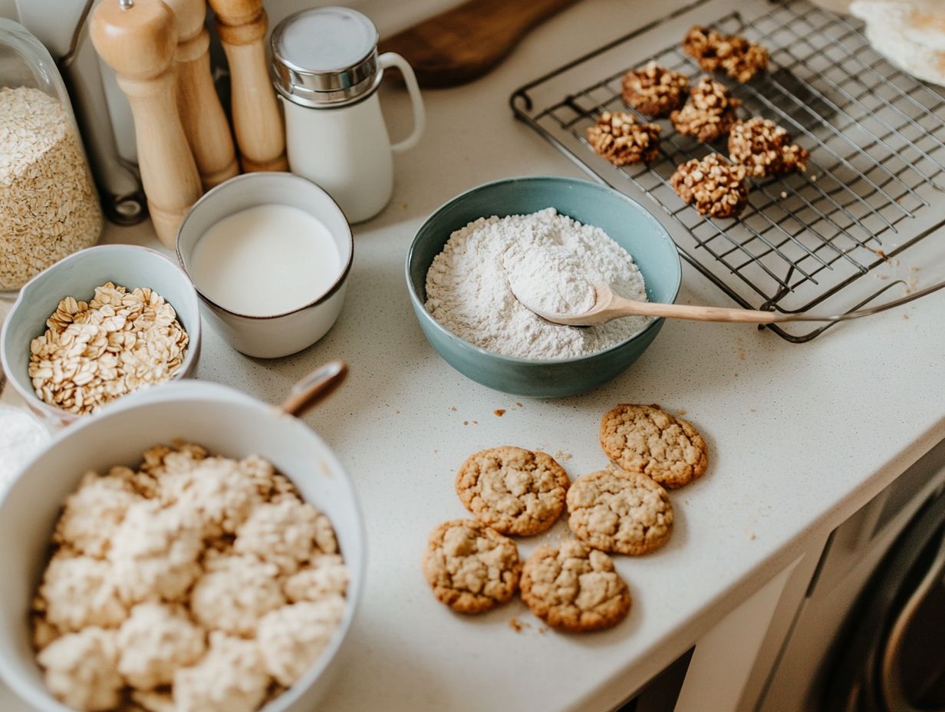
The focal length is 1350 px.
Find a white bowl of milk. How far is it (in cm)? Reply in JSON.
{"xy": [268, 262], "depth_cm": 84.6}
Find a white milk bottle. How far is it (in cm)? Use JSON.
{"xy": [340, 106], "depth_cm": 84.2}
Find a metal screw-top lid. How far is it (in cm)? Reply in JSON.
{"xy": [325, 57], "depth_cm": 82.9}
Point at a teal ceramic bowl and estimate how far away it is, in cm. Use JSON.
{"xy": [581, 210], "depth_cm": 88.2}
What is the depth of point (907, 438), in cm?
81.8
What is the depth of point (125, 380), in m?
0.766
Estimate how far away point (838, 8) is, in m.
1.073
